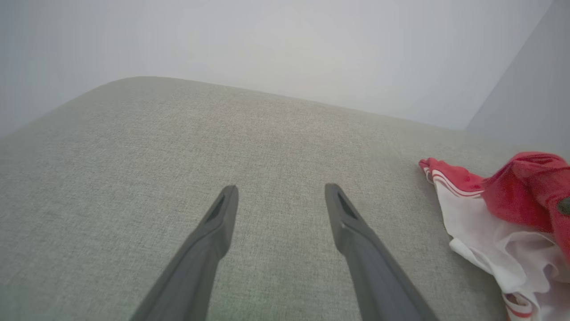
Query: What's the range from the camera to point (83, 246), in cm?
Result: Close to 15.8 cm.
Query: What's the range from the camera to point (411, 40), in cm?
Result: Close to 53.6 cm.
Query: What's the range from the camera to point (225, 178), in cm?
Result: Close to 22.4 cm.
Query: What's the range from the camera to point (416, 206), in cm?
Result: Close to 22.5 cm.
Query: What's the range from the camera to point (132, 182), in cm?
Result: Close to 20.8 cm.
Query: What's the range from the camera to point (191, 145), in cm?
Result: Close to 26.0 cm.
